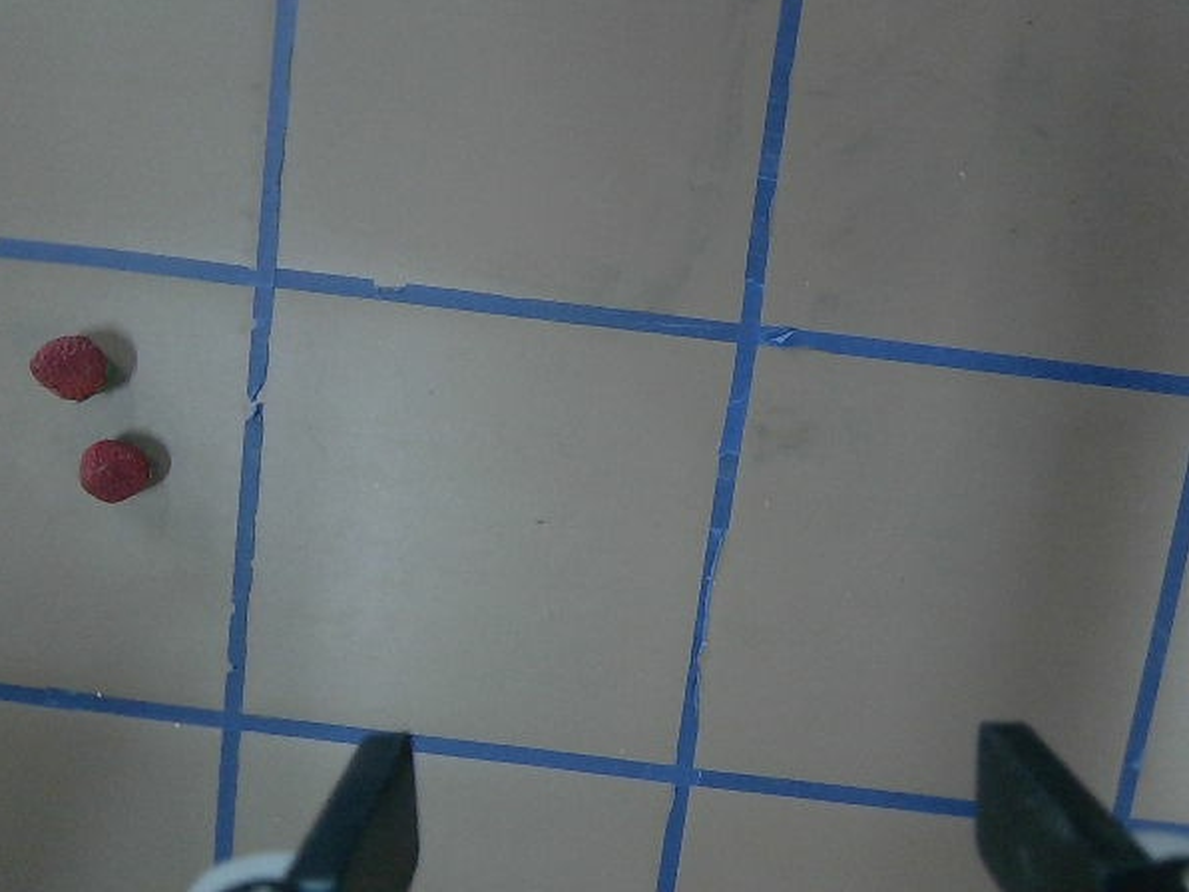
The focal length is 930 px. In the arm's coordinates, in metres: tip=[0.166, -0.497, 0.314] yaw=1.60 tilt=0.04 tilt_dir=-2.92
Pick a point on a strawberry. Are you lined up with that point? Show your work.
Strawberry: pixel (70, 365)
Where the gripper would land: (655, 488)
Gap right in the image: about -0.279 m
Gap up in the image: about 0.068 m
Image right, in the arm's axes = (cos(yaw), sin(yaw)) = (cos(1.60), sin(1.60)) = (-0.029, 1.000)
Image up, in the arm's axes = (-sin(yaw), cos(yaw)) = (-1.000, -0.029)
Move = gap right * image right + gap up * image up = -0.279 * (-0.029, 1.000) + 0.068 * (-1.000, -0.029) = (-0.060, -0.281) m
Target = tip + move = (0.166, -0.497) + (-0.060, -0.281) = (0.106, -0.778) m
Distance to move = sqrt((-0.060)^2 + (-0.281)^2) = 0.287 m
Lined up (within 0.02 m)? 0.287 >= 0.02, so no
